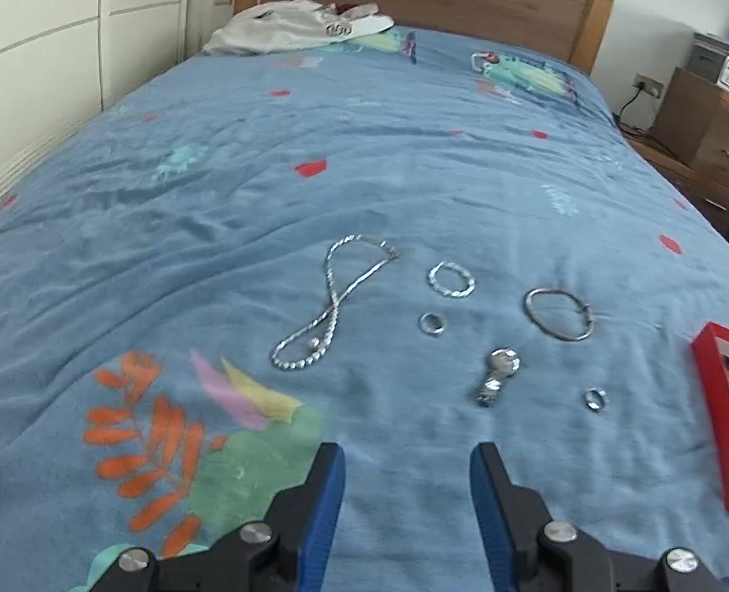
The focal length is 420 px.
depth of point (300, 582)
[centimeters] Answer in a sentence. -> From where the picture was taken, point (300, 582) is about 6.5 centimeters away.
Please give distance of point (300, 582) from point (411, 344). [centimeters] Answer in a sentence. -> A straight line from point (300, 582) to point (411, 344) would be 25.3 centimeters long.
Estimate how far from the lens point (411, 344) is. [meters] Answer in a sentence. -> The z-distance from the camera to point (411, 344) is 0.312 meters.
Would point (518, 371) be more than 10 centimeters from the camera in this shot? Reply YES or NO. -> YES
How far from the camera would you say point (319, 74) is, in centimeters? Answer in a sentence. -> Point (319, 74) has a depth from the camera of 92.6 centimeters.
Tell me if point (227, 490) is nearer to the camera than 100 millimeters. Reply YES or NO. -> NO
